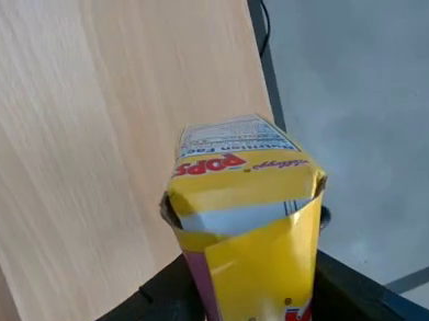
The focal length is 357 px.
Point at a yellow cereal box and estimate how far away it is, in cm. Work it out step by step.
Pixel: (242, 237)
Edges: (182, 255), (316, 255)
Size in pixels = 316 - 182 = 134 px
True size ≈ 2.9 cm
Distance from the camera = focal length · true size / size in pixels = 357 · 2.9 / 134 = 7.7 cm
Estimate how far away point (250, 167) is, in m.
0.081
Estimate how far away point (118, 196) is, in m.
0.231
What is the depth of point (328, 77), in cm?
132.6
